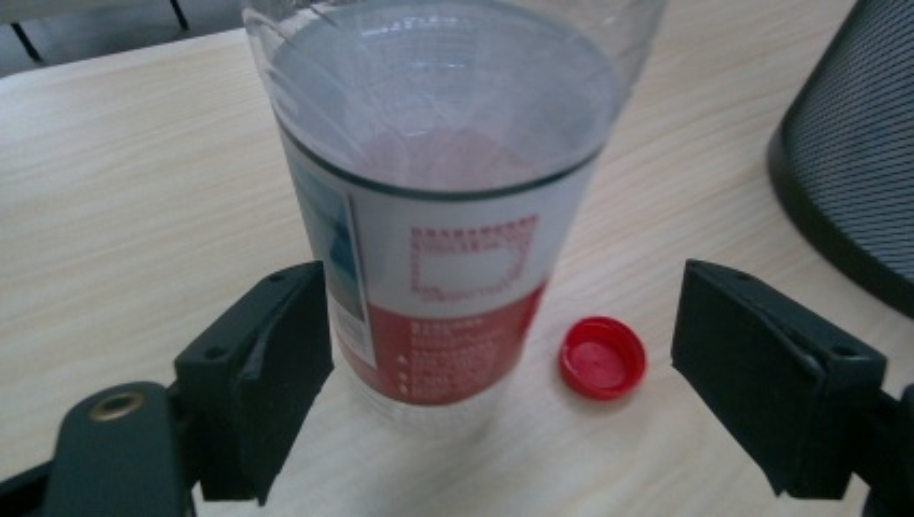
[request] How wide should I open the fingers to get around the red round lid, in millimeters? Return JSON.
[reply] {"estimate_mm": 32}
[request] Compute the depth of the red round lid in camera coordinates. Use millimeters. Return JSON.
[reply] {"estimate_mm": 190}
